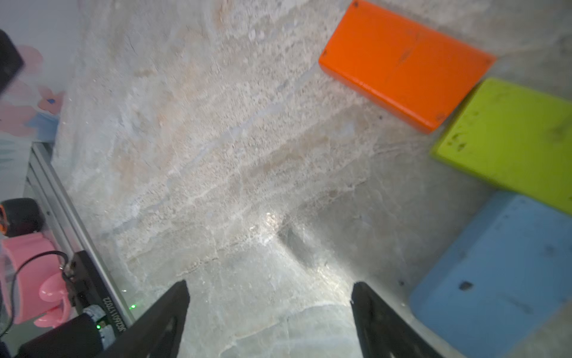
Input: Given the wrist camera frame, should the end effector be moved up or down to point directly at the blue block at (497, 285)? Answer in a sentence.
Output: In the wrist camera image, pointing straight at the blue block at (497, 285) requires the gripper to move up.
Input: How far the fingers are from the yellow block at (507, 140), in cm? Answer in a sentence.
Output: The straight-line distance between the gripper tips and the yellow block at (507, 140) is 11 cm.
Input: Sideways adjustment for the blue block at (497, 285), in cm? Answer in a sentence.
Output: The lateral offset of the blue block at (497, 285) from the gripper fingertips is 9 cm to the right.
